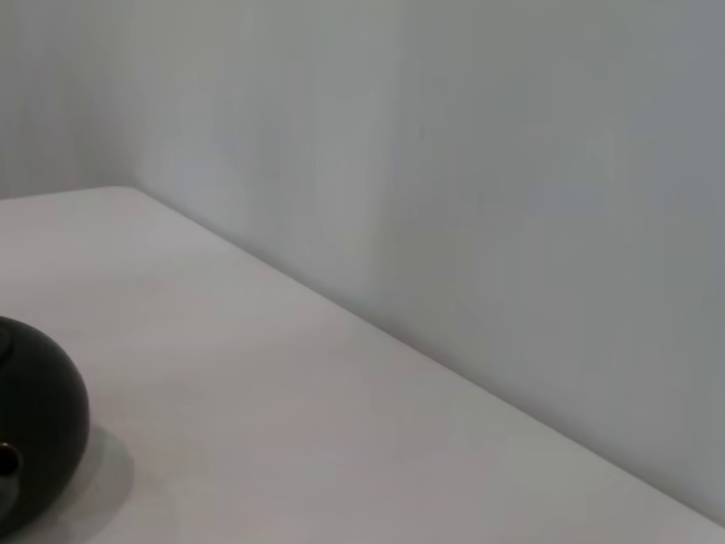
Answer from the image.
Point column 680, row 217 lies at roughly 35.4cm from the camera.
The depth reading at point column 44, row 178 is 102.2cm.
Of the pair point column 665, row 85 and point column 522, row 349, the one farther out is point column 522, row 349.
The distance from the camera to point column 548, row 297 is 42.5cm.
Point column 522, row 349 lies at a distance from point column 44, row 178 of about 79.6cm.
